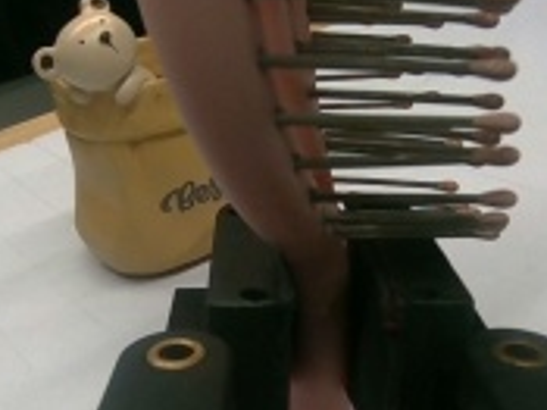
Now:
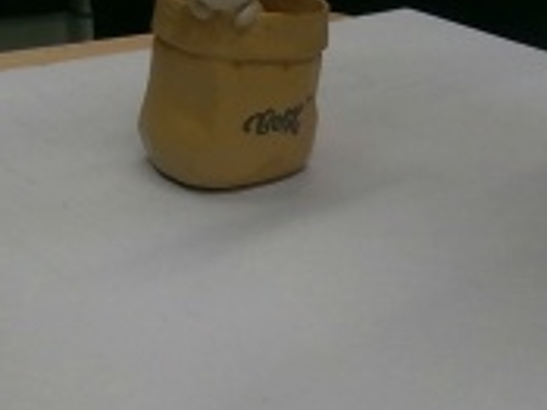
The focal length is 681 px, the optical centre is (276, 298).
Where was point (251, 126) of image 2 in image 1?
[171, 204]
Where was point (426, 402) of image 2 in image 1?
out of view
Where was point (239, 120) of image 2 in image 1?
[154, 201]
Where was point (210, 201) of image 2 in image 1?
[147, 291]
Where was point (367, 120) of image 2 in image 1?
hidden
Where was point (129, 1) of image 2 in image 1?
hidden
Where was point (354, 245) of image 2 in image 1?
hidden
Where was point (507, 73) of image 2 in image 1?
out of view
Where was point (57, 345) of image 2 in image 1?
out of view
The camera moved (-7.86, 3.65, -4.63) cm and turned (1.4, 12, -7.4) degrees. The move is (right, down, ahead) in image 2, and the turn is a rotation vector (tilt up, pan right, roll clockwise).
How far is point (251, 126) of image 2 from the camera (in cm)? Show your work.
In image 1: (171, 204)
Lens distortion: small
With the camera's turn undone = (171, 204) rotated by (-1.4, -12, 7.4) degrees = (32, 193)
Parallax in x = 32 − 251 = -219 px
Pixels from centre = 32 − 276 = -244 px
Depth = (focal length × move right − pixels from centre × move ahead) ÷ parallax = (681 × (-7.86) − (-244) × (-4.63)) ÷ (-219) = (-5352.66 − 1129.72) ÷ (-219) = -6482.38 ÷ (-219) = 29.6 cm
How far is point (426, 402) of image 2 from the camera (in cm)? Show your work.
In image 1: out of view, so can't triangulate
Depth by eye ≈ 21.0 cm
